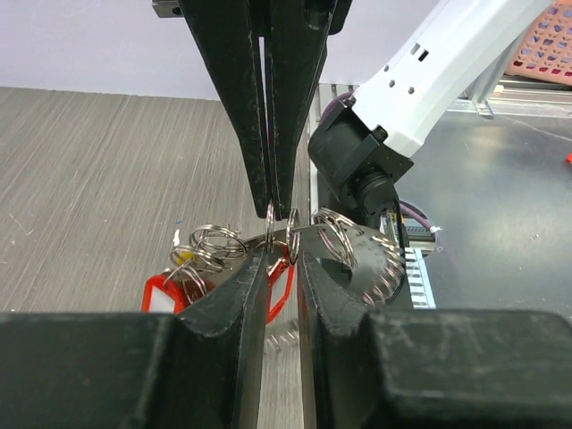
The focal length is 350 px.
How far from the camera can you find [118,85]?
594mm

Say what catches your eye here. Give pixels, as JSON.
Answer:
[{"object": "keys", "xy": [165, 293]}, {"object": "keyring", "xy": [371, 259]}]

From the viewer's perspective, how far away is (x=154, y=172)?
0.464 metres

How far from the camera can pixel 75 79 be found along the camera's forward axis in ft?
1.988

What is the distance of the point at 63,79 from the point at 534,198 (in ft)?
2.500

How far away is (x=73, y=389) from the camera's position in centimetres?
3.0

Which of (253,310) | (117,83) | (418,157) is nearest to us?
(253,310)

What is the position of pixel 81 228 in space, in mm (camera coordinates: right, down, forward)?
(-236, 14, 402)

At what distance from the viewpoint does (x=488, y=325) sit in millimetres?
34

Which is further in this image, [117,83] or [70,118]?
[117,83]

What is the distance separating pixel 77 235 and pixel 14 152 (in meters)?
0.189

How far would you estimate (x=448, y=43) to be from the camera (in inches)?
9.99

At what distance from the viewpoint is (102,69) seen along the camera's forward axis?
59.9 centimetres

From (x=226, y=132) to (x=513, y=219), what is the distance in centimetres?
40.6

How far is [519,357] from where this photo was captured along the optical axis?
0.032 metres

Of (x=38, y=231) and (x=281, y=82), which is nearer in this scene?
(x=281, y=82)

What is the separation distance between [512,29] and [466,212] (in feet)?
0.801

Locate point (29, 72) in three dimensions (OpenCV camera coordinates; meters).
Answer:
(-0.447, -0.250, 0.604)
